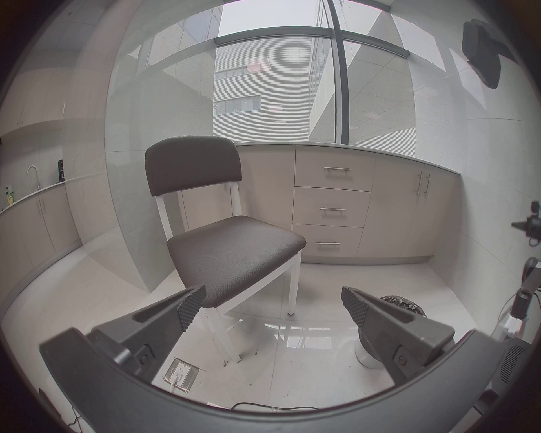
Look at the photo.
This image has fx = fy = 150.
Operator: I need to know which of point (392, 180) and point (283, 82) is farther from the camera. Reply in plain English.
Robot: Point (283, 82), I'd say.
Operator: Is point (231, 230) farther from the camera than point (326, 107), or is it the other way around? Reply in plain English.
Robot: That would be point (326, 107).
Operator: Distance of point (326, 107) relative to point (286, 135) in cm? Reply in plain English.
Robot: Around 43.5 cm.
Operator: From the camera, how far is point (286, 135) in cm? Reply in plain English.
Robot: Close to 118.2 cm.
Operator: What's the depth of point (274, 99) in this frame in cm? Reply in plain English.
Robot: I'd estimate 108.1 cm.
